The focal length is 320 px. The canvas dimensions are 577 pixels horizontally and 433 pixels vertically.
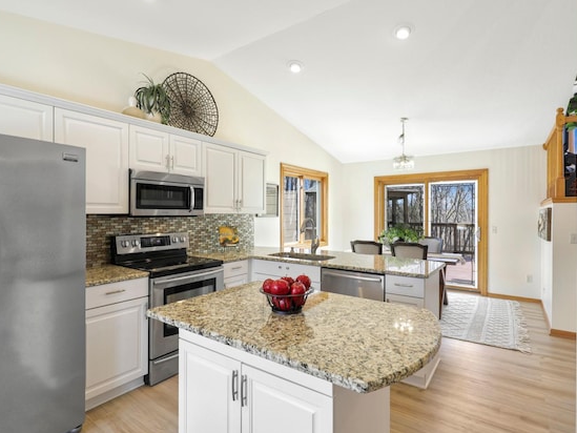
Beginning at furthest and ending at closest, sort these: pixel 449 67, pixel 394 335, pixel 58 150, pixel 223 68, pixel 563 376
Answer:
pixel 223 68, pixel 449 67, pixel 563 376, pixel 58 150, pixel 394 335

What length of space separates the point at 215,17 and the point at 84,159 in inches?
61.7

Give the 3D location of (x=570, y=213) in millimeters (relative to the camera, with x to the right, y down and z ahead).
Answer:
(3068, -28, 3461)

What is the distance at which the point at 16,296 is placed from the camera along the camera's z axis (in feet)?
5.40

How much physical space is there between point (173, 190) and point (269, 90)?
201cm

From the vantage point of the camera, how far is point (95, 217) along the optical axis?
8.82ft

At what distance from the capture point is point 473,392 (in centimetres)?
241

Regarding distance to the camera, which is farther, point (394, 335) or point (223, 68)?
point (223, 68)

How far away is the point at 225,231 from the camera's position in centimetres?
380

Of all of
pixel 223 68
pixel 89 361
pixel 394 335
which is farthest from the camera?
pixel 223 68

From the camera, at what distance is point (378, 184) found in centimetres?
619

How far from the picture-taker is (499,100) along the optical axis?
371 centimetres

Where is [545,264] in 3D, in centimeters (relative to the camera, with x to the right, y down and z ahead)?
(335, 62, 414)

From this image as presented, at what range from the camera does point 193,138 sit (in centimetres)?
317

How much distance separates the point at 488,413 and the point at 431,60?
3.04 meters

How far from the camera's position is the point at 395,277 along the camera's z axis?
2503mm

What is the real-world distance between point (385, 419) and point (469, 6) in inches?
116

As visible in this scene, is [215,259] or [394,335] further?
[215,259]

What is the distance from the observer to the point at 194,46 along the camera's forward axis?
3207 mm

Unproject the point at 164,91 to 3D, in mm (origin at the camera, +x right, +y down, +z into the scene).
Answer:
(-1150, -1157, 2985)

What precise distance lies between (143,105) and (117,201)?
1.00m

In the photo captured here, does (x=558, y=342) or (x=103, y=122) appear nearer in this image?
(x=103, y=122)

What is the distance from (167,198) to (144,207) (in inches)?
9.5
